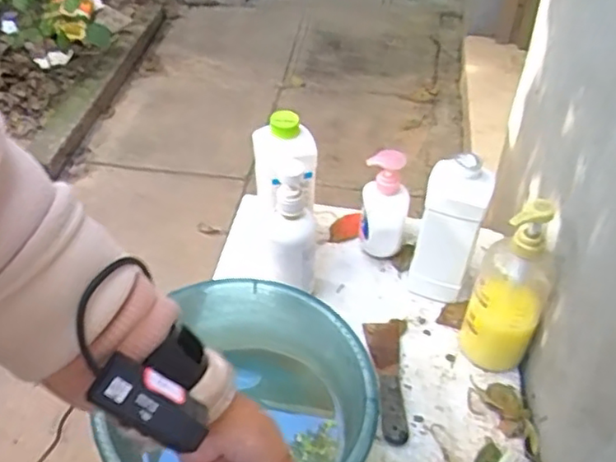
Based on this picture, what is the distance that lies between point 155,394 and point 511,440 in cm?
56.4

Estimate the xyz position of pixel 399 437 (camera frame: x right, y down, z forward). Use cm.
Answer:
(11.2, 25.3, 78.2)

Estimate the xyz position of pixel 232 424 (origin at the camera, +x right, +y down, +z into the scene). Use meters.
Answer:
(-0.052, 0.133, 0.432)

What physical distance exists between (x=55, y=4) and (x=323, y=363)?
5.004ft

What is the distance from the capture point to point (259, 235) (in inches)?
42.47

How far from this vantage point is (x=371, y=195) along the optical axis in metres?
0.960

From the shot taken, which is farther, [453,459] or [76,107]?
[76,107]

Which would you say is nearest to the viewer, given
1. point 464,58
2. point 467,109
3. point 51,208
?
point 51,208

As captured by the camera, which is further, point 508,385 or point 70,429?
point 70,429

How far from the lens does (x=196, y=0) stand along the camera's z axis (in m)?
2.318

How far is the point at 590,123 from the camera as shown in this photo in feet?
2.349

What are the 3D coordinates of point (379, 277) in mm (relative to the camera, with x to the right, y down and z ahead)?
(108, 72, 983)

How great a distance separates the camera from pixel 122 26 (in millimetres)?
2147

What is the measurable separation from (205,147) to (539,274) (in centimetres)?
115.3

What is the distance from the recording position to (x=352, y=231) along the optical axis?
3.419 feet

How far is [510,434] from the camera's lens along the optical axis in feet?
2.603

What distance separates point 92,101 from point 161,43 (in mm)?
428

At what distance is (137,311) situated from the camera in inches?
15.59

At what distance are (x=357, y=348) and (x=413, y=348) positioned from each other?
153 millimetres

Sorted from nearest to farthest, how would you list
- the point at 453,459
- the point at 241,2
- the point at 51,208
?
the point at 51,208 < the point at 453,459 < the point at 241,2

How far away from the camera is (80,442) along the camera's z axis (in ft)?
3.774

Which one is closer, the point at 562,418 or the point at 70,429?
the point at 562,418

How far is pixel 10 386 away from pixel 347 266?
0.742 m
